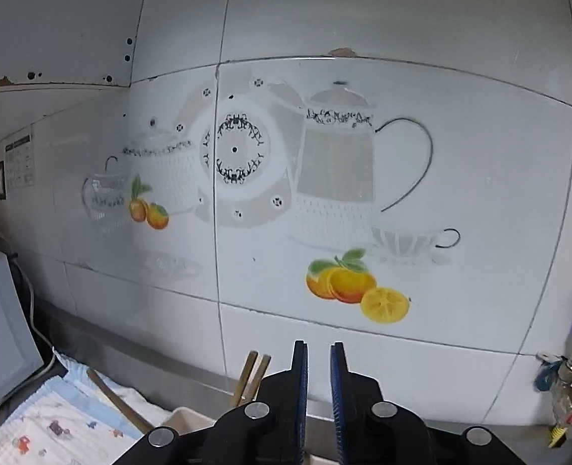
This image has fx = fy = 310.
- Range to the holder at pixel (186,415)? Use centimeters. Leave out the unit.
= 27.3
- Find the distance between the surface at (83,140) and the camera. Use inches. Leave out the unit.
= 13.6
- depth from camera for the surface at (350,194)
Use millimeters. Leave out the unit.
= 256
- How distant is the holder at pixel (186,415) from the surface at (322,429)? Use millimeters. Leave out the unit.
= 156
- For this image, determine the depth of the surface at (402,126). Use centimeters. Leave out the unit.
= 22.7
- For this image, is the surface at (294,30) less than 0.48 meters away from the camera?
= yes
